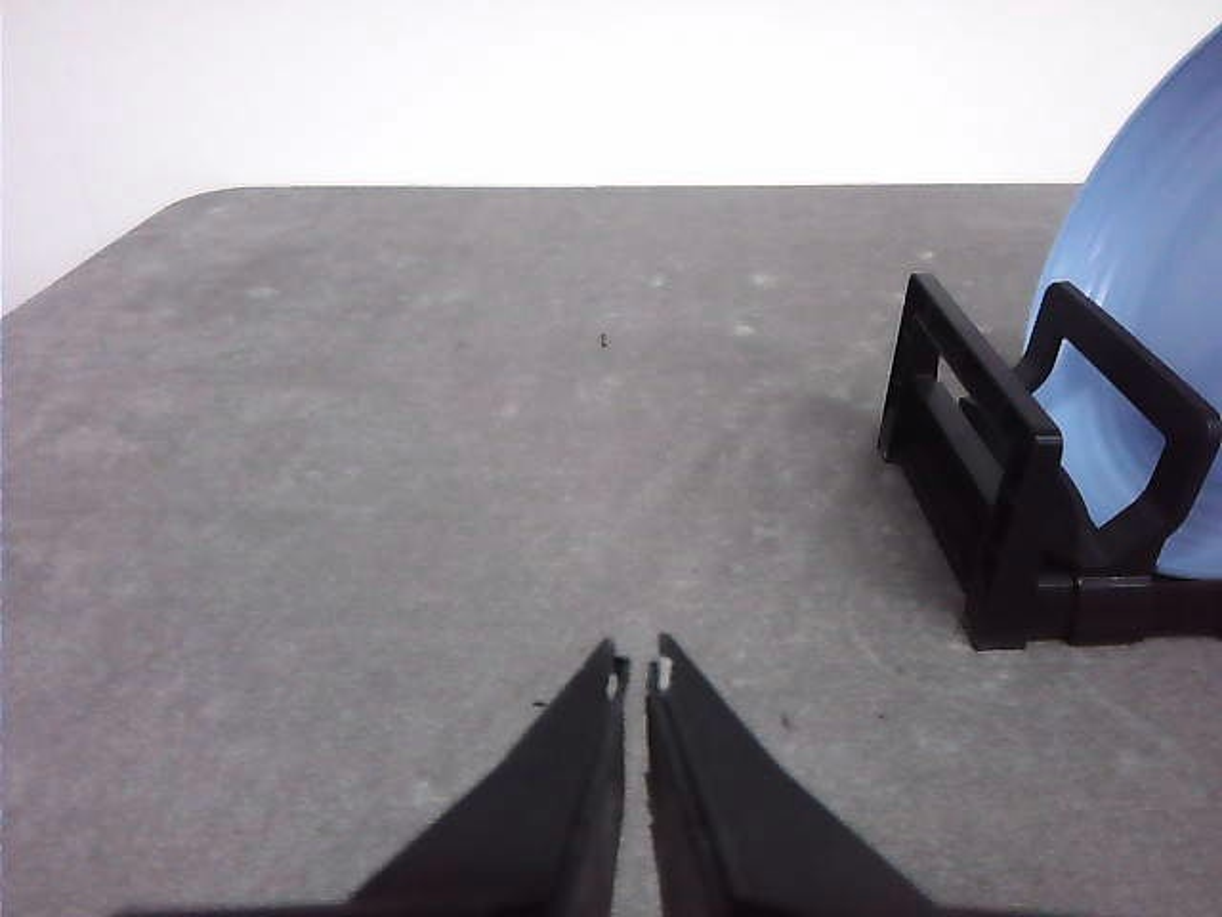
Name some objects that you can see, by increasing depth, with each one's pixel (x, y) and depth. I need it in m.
1. black dish rack: [965, 426]; 0.310 m
2. blue plate: [1142, 235]; 0.343 m

